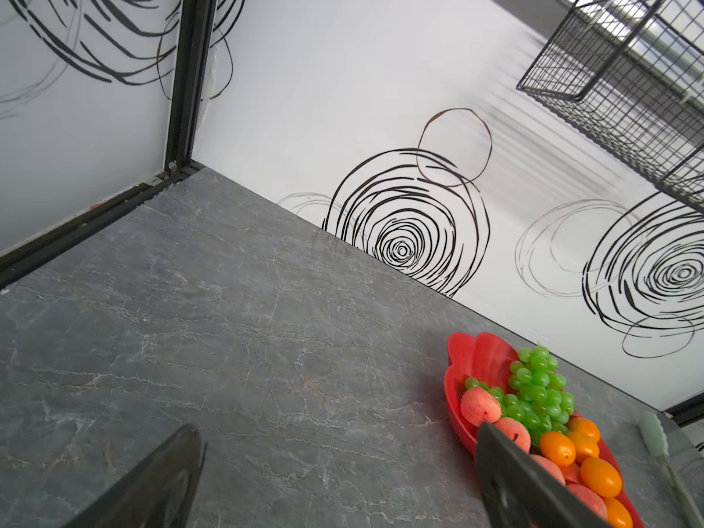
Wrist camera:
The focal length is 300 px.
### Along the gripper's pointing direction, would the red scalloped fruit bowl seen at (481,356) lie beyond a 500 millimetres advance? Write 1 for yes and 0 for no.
0

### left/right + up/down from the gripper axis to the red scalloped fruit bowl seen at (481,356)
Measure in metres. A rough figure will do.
0.21 metres right, then 0.21 metres down

